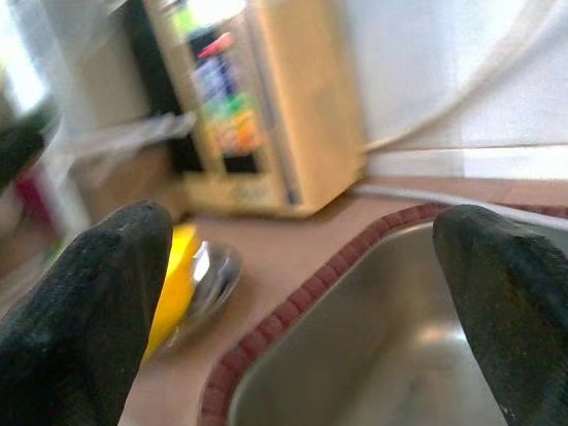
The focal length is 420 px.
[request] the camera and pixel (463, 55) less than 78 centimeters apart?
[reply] yes
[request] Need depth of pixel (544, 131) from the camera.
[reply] 40.5 centimeters
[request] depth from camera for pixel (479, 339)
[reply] 8.5 centimeters
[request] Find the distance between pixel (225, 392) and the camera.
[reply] 27.9 centimeters
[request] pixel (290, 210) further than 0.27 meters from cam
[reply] yes
